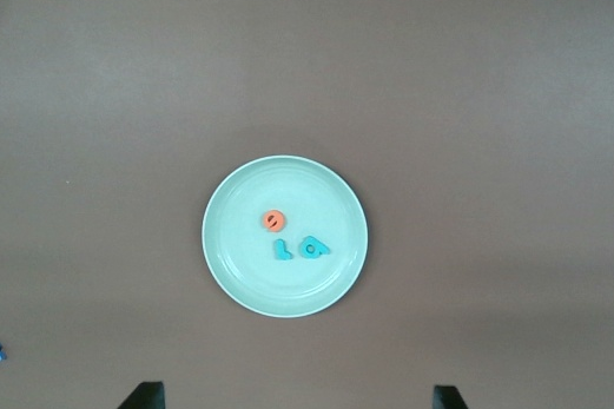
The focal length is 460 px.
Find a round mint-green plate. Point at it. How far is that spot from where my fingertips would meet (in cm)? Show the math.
Where the fingertips would meet: pixel (302, 395), depth: about 16.4 cm
Round mint-green plate: pixel (250, 263), depth: about 56.9 cm
Forward = object depth - fingertip depth = 56.9 - 16.4 = 40.5 cm
Right of the fingertips: about -9.2 cm
Down from the fingertips: about -1.7 cm
Total distance = sqrt(forward^2 + right^2 + down^2) = sqrt(40.5^2 + (-9.2)^2 + (-1.7)^2) = 41.6 cm
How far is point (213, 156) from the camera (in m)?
0.556
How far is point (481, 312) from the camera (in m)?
0.580
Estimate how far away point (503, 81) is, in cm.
53.4
